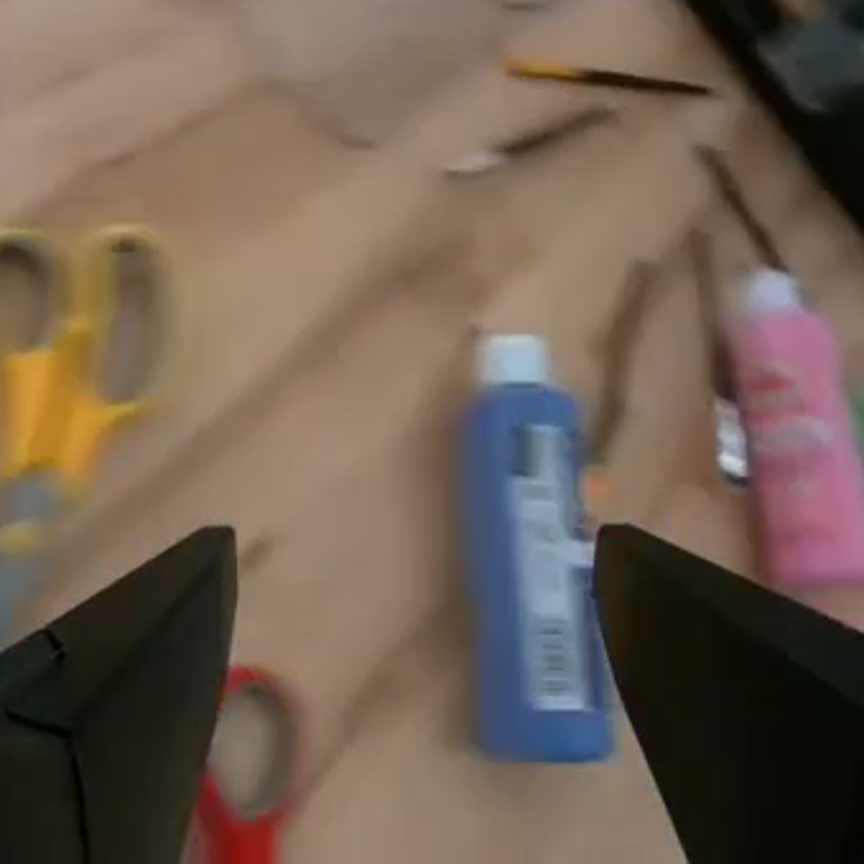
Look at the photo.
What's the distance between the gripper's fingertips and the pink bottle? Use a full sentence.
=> Measured from the fingertips, the pink bottle is 14.1 inches away.
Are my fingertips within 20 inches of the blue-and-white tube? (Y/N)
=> Y.
